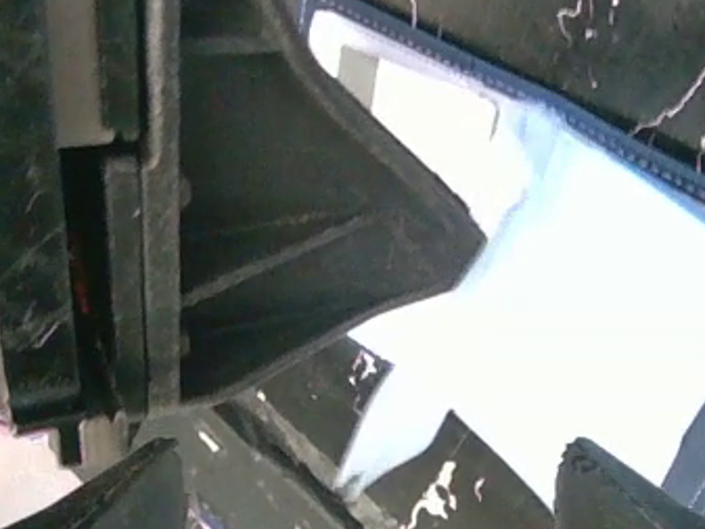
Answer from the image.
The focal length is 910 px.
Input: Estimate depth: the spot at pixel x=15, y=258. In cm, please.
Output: 11.8
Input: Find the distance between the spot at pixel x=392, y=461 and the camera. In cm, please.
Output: 31.2
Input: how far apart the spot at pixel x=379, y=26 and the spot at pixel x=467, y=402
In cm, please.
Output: 11.0
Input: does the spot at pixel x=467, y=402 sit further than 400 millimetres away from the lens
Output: no
